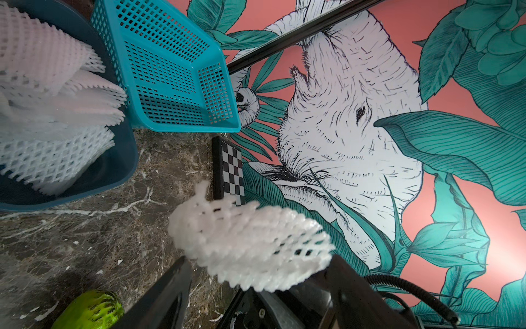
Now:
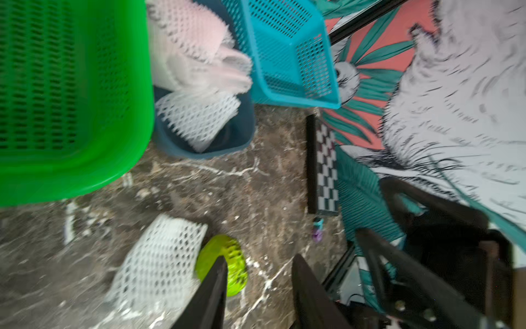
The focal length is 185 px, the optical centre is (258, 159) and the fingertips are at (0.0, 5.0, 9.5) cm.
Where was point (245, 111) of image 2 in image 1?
[126, 141]
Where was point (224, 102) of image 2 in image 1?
[88, 134]
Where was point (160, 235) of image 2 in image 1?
out of view
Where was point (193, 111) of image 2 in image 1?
[38, 146]
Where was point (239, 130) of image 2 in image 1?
[120, 161]
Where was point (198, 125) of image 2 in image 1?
[48, 163]
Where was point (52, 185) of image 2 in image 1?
out of view
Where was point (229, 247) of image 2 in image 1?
[96, 306]
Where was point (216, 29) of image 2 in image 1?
[68, 55]
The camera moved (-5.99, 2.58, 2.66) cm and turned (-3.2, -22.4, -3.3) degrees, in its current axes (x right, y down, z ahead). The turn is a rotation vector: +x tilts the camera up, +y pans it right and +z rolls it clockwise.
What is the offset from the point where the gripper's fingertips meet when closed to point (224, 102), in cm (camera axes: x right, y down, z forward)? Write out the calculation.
Match in image 1: (88, 134)
Lens distortion: small
With the camera's turn undone = (88, 134) rotated by (3.2, 22.4, 3.3) degrees = (191, 124)
Parallax in x = 191 - 224 = -33 px
Pixels from centre = 191 - 258 = -67 px
Depth = (focal length × move right - pixels from centre × move ahead) / parallax = (185 × (-5.99) - (-67) × 2.66) / (-33) = (-1108.15 - (-178.22)) / (-33) = -929.93 / (-33) = 28.2 cm
Right of the camera ≈ -5.2 cm
Down from the camera ≈ -8.2 cm
From the fingertips = (right, down, depth) - fingertips = (-5.2, -8.2, 28.2) - (0.0, 5.0, 9.5) = (-5.2, -13.2, 18.7) cm
Between the fingers? no
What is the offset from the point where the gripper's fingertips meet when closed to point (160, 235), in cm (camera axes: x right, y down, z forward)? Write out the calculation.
Match in image 1: out of view, so can't triangulate
Depth ≈ 24.2 cm
Right of the camera ≈ -12.8 cm
Down from the camera ≈ 9.3 cm
From the fingertips = (right, down, depth) - fingertips = (-12.8, 9.3, 24.2) - (0.0, 5.0, 9.5) = (-12.8, 4.3, 14.7) cm
Between the fingers? no
